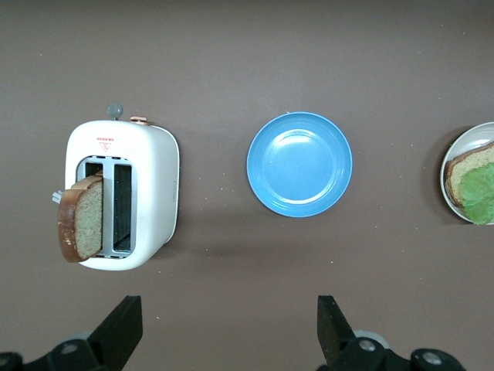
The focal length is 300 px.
From this vantage point, how far off is the blue plate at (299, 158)?
a. 0.577 metres b. 0.350 metres
Answer:
a.
distance left right from fingers to the toaster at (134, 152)?
a. 0.152 metres to the right b. 0.152 metres to the left
Answer:
b.
Do I correct left or right to get aligned with the slice at (81, 202)?
a. right b. left
Answer:
b.
